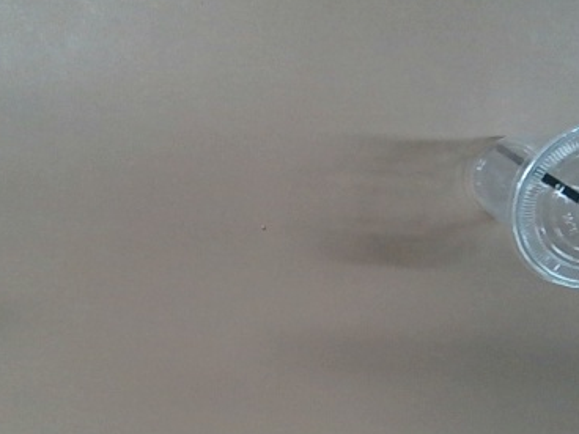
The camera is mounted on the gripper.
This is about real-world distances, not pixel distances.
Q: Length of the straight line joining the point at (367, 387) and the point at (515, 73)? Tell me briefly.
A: About 28.1 cm apart.
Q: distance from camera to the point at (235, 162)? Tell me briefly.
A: About 48.9 cm.
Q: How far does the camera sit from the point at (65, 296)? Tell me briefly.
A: Maybe 50.7 cm.
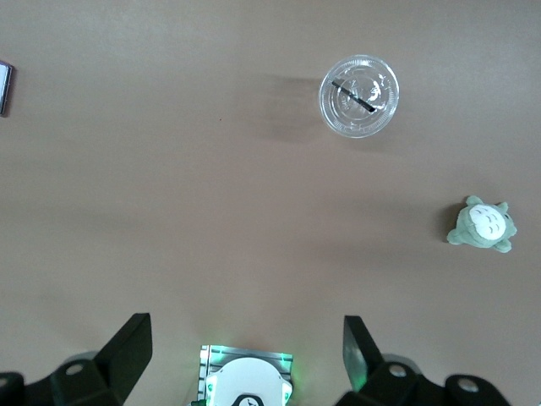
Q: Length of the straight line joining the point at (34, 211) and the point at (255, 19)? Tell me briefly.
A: About 51.9 cm apart.
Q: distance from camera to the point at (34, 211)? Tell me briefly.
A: About 59.9 cm.
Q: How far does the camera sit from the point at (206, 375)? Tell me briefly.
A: Maybe 71.7 cm.
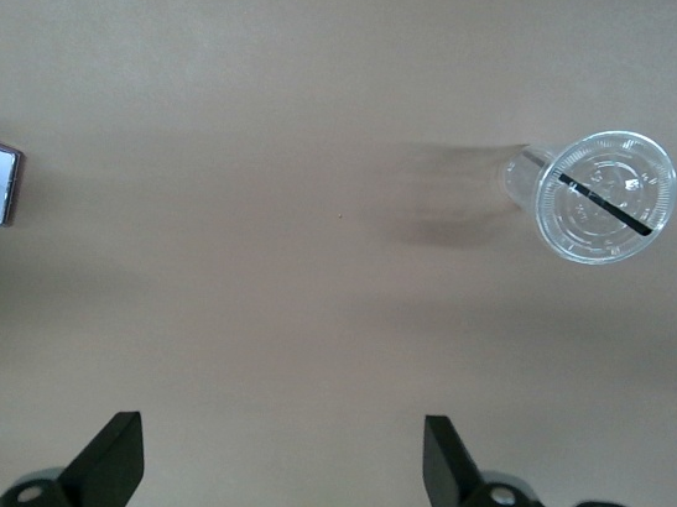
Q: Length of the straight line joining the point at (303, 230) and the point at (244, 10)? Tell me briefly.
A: About 21.9 cm apart.
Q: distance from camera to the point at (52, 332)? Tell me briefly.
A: About 54.3 cm.
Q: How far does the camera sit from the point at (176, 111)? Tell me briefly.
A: Maybe 47.1 cm.
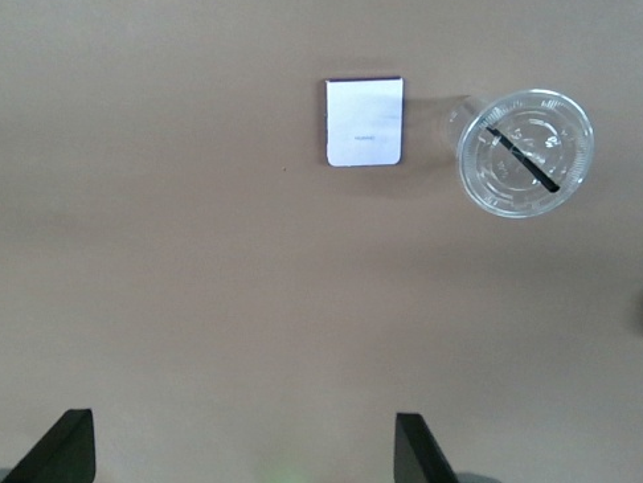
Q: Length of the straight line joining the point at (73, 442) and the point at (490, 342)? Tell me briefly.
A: About 56.3 cm apart.
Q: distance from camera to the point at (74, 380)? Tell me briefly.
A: About 64.6 cm.
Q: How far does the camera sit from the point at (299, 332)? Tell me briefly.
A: Maybe 61.8 cm.
